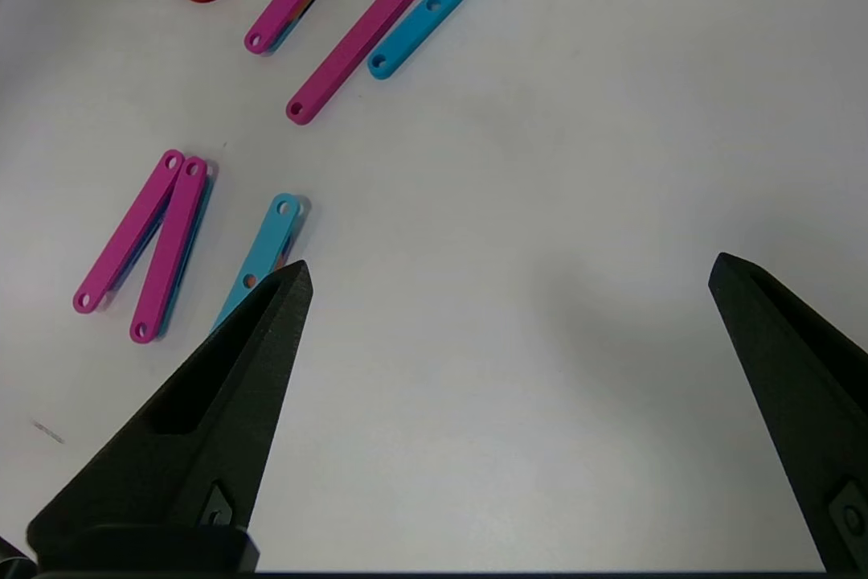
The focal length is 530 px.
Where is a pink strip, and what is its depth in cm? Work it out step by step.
Position in the image: (140, 218)
Edges: (79, 312), (181, 153)
Apparent size = sqrt((181 - 79)^2 + (312 - 153)^2) = 189 px
True size ≈ 13.0 cm
Distance from the camera = focal length * true size / apparent size = 530 * 13.0 / 189 = 36.5 cm
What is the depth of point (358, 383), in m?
0.301
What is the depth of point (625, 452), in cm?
25.7
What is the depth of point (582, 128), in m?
0.298
